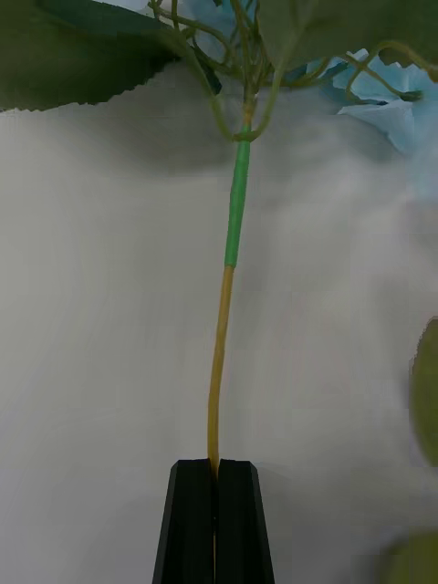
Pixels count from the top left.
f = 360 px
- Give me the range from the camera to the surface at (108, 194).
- 140 mm
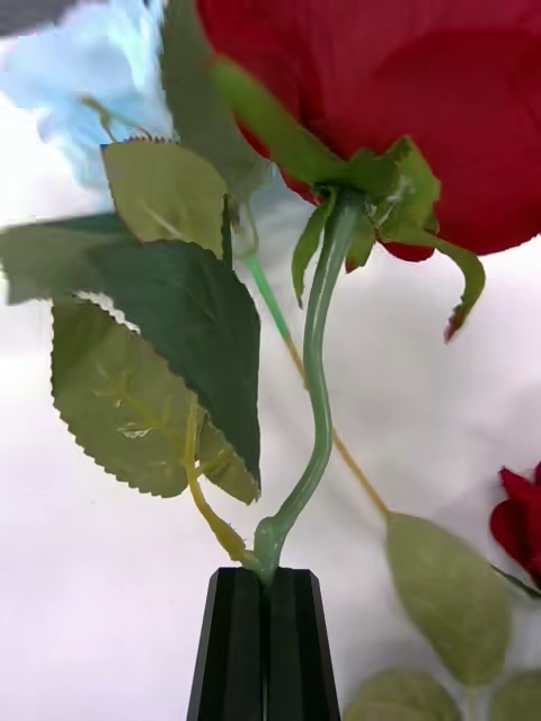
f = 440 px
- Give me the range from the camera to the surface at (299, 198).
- 247 mm
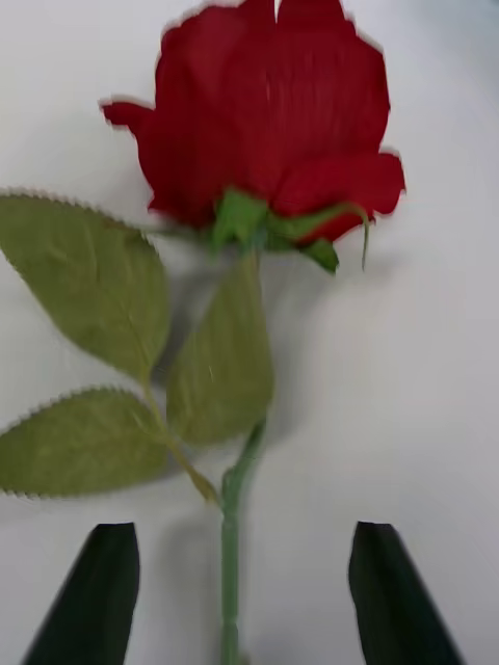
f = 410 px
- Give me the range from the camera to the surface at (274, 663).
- 129 mm
